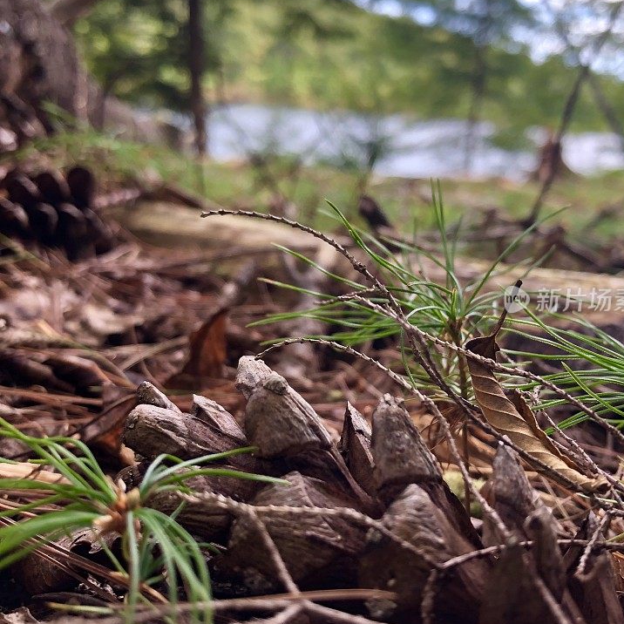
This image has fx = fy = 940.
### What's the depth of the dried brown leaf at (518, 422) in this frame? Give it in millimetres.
The dried brown leaf at (518, 422) appears at a camera distance of 246 millimetres.

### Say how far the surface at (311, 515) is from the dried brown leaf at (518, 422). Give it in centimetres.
Measured in 3D, the distance from the surface at (311, 515) to the dried brown leaf at (518, 422) is 5.9 centimetres.

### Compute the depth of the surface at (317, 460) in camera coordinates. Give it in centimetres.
Looking through the camera, the surface at (317, 460) is about 23.9 centimetres away.

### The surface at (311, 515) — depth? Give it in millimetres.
From the lens, the surface at (311, 515) is about 232 millimetres away.

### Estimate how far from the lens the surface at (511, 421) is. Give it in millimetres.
From where the picture was taken, the surface at (511, 421) is about 246 millimetres away.

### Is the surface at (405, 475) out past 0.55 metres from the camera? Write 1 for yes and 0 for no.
0

